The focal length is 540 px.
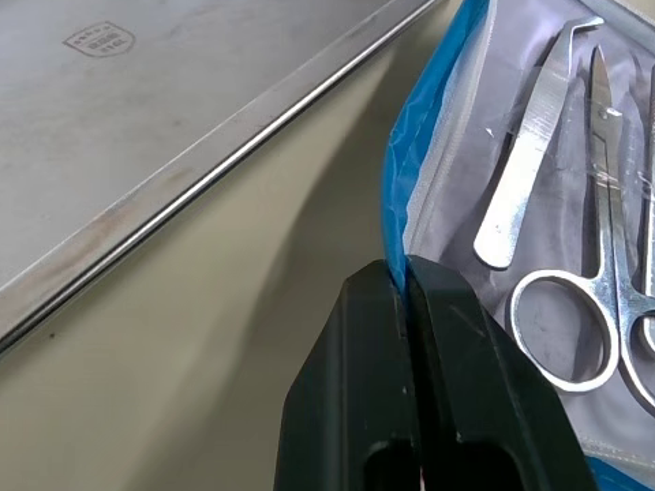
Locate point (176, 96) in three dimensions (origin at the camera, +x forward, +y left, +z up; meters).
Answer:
(0.173, 0.048, 0.048)

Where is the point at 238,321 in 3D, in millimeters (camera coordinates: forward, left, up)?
(119, 19, -16)

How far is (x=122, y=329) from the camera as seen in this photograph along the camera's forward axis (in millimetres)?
117

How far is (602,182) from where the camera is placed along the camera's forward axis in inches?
4.94

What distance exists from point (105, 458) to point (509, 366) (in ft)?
0.248

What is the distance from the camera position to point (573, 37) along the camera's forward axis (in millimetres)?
155

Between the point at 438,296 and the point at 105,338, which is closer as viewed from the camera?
the point at 438,296

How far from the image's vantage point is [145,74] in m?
0.181

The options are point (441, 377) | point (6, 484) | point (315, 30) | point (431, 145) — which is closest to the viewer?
point (441, 377)

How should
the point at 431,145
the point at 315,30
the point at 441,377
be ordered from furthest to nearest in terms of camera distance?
1. the point at 315,30
2. the point at 431,145
3. the point at 441,377

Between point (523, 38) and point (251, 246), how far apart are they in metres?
0.095

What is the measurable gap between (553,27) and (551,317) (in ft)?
0.313

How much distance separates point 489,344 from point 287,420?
0.027m

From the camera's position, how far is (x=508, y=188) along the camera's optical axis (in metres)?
0.116

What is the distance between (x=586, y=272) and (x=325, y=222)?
0.061 metres

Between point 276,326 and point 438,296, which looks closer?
point 438,296

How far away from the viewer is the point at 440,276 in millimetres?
85

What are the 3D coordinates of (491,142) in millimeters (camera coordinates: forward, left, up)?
(124, -39, 24)

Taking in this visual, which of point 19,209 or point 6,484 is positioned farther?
point 19,209

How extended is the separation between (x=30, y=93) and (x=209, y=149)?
8.5cm

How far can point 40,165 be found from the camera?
152mm

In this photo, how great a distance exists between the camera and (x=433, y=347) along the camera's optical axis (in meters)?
0.069

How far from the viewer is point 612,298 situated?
0.108 metres
